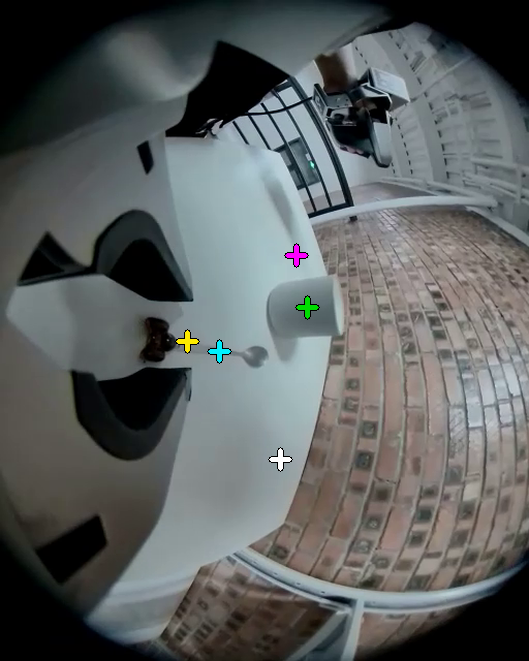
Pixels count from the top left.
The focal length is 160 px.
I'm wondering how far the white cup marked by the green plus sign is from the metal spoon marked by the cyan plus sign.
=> 11.8 cm
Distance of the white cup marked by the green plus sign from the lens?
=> 19.1 cm
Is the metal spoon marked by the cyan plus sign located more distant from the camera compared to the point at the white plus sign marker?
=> nope
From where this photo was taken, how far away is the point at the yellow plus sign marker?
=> 12.9 cm
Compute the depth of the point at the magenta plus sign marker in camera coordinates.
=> 34.1 cm
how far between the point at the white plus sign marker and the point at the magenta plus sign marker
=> 43.2 cm
